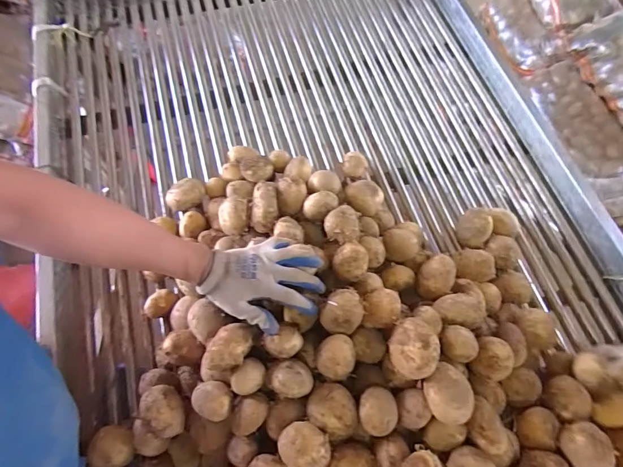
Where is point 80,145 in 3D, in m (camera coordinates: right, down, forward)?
(-0.520, -0.198, 0.829)

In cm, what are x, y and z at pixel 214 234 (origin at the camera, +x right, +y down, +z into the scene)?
(-17.4, 0.2, 66.2)

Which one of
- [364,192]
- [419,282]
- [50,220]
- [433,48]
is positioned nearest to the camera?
[50,220]

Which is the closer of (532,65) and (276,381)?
(276,381)

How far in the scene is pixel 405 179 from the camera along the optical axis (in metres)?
0.800

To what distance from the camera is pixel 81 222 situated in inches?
16.53

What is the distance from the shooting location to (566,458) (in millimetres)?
471

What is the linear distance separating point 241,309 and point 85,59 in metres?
0.818

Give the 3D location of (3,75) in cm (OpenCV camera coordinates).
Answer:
(-113.2, -58.0, 135.2)

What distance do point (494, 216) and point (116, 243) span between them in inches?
24.08

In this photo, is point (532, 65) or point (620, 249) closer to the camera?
point (620, 249)

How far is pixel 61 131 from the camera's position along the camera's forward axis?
2.542 ft

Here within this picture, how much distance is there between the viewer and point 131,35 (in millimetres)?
897

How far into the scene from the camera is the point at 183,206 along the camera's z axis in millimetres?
680

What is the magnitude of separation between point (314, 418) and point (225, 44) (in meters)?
0.884

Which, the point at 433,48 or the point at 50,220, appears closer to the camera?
the point at 50,220

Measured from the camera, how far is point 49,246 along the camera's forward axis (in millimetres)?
418

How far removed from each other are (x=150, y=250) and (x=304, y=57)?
0.647 metres

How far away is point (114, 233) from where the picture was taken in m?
0.445

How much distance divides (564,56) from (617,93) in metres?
0.284

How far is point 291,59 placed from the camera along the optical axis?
35.57 inches

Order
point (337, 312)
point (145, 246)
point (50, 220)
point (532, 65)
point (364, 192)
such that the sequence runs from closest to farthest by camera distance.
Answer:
point (50, 220), point (145, 246), point (337, 312), point (364, 192), point (532, 65)

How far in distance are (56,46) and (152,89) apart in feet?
0.775
